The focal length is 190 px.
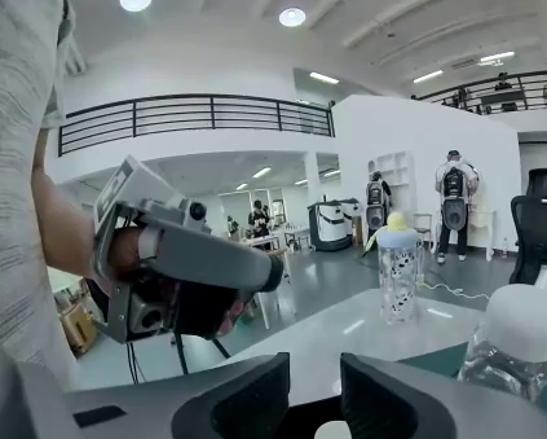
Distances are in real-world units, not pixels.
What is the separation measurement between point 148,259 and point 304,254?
13.292 ft

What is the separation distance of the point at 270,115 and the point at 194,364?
4.72m

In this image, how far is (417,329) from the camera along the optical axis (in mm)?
297

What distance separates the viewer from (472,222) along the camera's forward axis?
205.8 cm

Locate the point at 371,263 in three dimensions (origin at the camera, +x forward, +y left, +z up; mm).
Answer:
(2702, -1510, -650)

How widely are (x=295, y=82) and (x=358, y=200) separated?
3.58 m

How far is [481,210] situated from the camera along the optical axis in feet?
6.31

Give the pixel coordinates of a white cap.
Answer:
(517,338)

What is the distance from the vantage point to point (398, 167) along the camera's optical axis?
3200mm

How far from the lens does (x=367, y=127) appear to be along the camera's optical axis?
12.567 feet

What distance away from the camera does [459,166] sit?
2.16 metres

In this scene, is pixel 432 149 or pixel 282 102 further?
pixel 282 102

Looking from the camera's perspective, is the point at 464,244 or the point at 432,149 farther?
the point at 432,149

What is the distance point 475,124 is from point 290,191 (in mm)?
5395

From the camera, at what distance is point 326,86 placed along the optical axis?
5.17 meters

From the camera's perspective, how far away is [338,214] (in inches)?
154.01

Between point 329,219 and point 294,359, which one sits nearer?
point 294,359

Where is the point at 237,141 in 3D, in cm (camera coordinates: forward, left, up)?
(402.5, 75.4, 157.6)
